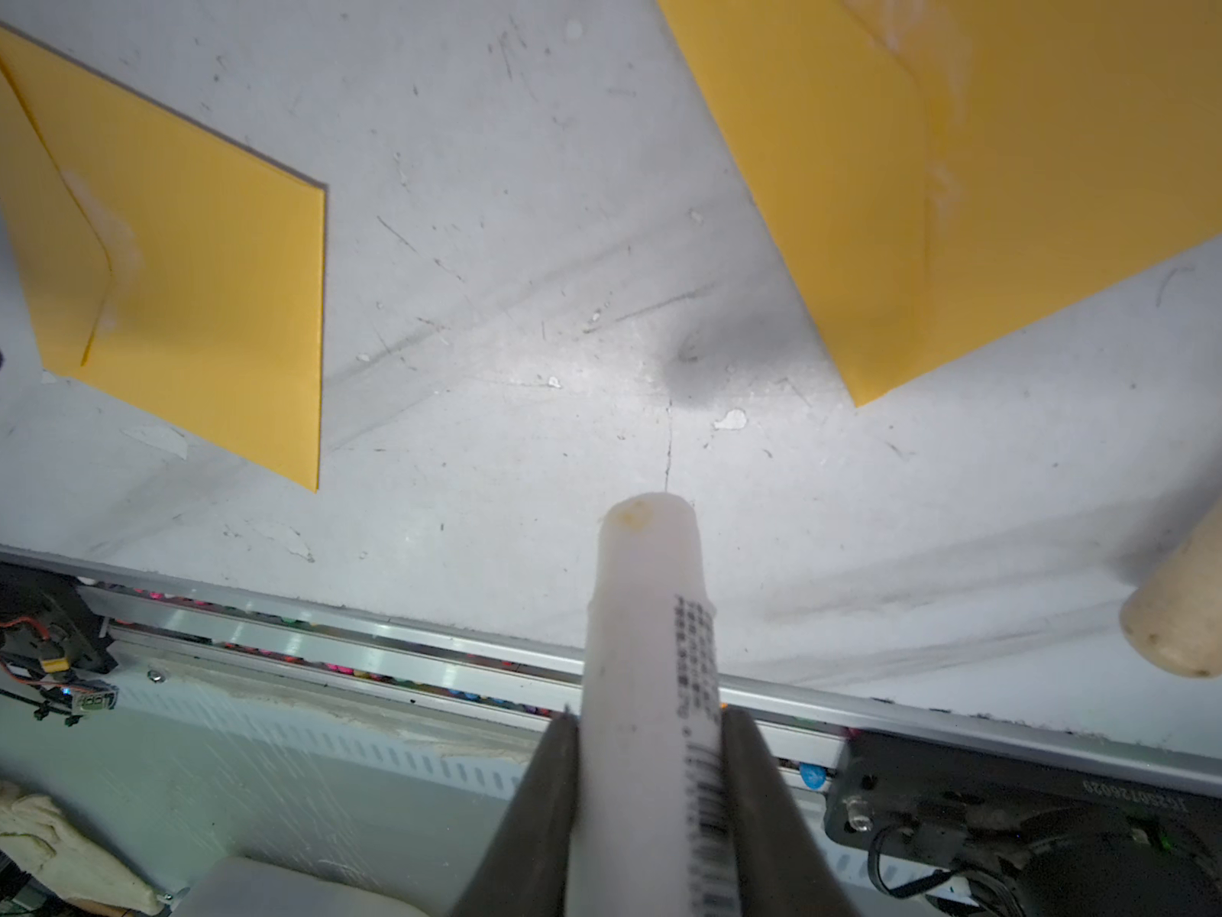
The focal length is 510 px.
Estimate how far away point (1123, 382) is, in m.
0.126
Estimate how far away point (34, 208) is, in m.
0.163
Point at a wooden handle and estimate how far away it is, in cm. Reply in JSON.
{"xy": [1191, 619], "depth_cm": 12.6}
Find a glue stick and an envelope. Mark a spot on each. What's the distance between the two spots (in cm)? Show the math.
Glue stick: pixel (651, 864), depth ≈ 6.3 cm
Envelope: pixel (163, 231), depth ≈ 15.7 cm
Difference across the image ≈ 18.5 cm
Depth difference = 15.7 - 6.3 = 9.4 cm
Total distance = sqrt(difference across the image^2 + depth difference^2) = sqrt(18.5^2 + 9.4^2) = 20.8 cm
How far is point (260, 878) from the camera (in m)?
0.445
